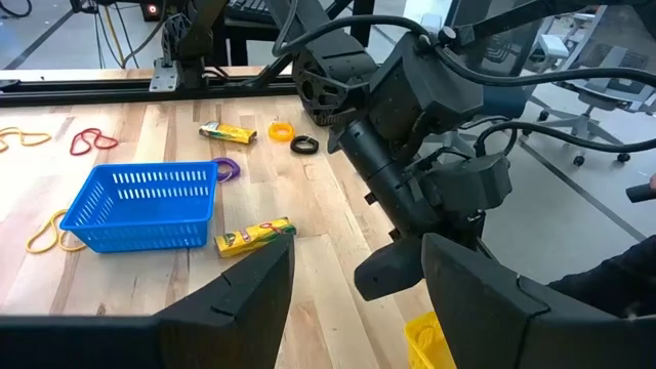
Quick one, camera's view: which side of the yellow crayon pack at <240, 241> is farther from the gripper, right or left?
Answer:
left
If the robot kept only the right half of the image, would the part of the yellow bin at <434, 349> still be visible?
Answer:
yes
From the camera's view, if a tape measure were pulled out from the gripper to reach the yellow crayon pack, which way would it extend, left or right?
Answer:
left
